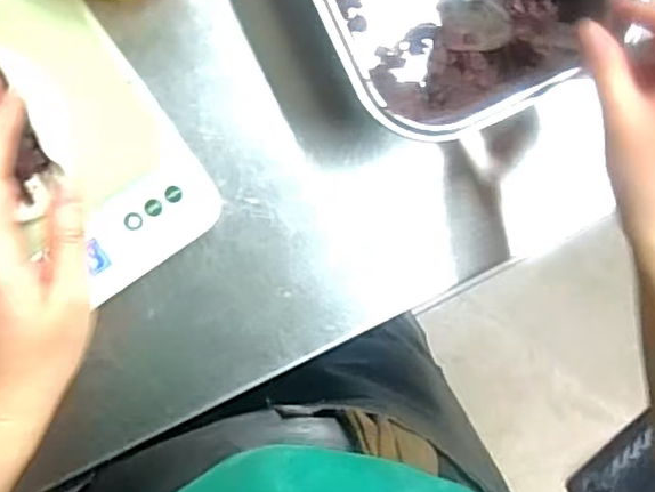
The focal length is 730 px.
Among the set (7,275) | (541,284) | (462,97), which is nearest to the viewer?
(7,275)

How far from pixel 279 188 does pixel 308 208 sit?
2.4 cm

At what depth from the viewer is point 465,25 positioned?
1.582ft

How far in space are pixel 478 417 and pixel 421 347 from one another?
763 millimetres

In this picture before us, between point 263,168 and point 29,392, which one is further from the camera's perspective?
point 263,168

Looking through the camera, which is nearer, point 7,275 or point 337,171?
point 7,275

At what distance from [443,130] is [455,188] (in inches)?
3.34

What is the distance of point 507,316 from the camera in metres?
1.387

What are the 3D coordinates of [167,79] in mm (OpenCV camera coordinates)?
(-107, -113, 480)

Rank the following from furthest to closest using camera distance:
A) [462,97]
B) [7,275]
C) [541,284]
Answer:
[541,284] > [462,97] > [7,275]

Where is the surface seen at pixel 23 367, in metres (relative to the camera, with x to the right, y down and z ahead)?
(-0.140, 0.053, 0.352)

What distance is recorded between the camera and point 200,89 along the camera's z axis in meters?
0.484

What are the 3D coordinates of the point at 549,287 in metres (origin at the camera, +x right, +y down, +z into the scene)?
(0.419, 0.072, 1.379)

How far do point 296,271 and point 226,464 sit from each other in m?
0.179

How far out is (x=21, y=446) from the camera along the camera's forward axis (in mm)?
361

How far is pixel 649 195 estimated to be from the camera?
361 mm

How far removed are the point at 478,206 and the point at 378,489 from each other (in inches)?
9.02

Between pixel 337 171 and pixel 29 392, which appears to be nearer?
pixel 29 392

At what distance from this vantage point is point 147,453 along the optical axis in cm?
47.4

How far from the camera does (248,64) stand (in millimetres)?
485

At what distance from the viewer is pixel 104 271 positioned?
0.465 metres

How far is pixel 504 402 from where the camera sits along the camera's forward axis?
1.410 metres

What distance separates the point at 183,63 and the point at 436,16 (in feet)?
0.584
